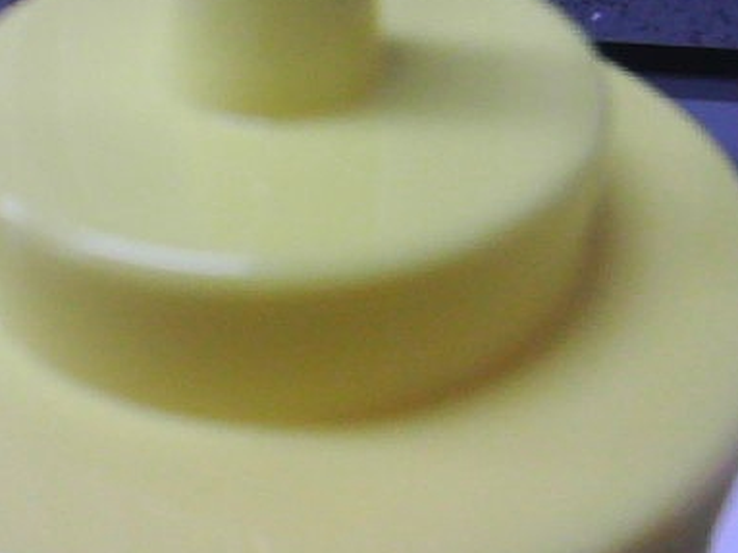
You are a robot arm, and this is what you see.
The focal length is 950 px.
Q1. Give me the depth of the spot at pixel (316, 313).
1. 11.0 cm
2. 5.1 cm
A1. 2.

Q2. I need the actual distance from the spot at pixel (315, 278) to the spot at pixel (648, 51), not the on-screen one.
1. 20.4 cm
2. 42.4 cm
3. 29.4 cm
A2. 3.

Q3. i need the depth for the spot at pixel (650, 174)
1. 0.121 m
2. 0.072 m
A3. 2.

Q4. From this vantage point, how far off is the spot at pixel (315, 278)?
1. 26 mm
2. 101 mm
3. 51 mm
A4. 3.

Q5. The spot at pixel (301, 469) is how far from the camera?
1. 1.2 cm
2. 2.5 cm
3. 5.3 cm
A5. 3.

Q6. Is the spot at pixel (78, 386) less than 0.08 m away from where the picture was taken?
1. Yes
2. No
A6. 1.

